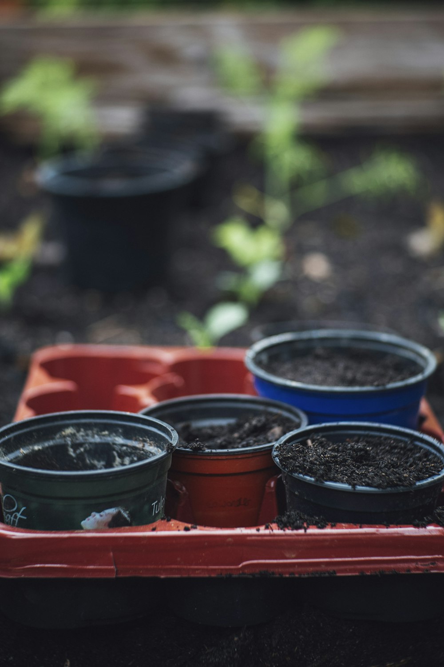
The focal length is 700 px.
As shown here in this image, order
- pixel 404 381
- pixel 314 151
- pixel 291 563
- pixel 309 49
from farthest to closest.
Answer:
pixel 314 151 → pixel 309 49 → pixel 404 381 → pixel 291 563

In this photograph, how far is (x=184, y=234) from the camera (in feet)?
12.9

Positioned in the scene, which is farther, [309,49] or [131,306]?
[309,49]

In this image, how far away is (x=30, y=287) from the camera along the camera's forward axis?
10.6ft

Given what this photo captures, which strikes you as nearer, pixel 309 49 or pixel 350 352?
pixel 350 352

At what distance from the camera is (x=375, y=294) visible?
3.10 metres

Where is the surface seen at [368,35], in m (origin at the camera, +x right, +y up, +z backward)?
(0.96, 1.95, -4.60)

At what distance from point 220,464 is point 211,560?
0.22 meters

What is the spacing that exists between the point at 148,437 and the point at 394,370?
0.72 m

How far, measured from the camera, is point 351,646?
1.25m

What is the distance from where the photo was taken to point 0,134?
5.04m

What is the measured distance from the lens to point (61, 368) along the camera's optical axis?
212 cm

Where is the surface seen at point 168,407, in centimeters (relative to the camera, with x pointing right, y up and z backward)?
(-13, -18, -166)

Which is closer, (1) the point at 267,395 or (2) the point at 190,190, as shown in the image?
(1) the point at 267,395

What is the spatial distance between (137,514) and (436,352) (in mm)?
1517

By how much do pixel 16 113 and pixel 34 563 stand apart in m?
4.32

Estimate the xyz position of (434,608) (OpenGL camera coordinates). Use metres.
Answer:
(0.39, -0.50, -1.28)

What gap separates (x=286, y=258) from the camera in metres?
3.46

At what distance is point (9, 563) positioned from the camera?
1.23m

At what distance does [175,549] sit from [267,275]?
1669 millimetres

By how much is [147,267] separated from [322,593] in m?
2.12

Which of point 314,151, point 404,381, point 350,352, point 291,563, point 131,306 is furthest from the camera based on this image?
point 314,151

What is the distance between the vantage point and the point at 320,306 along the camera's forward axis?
2996 millimetres
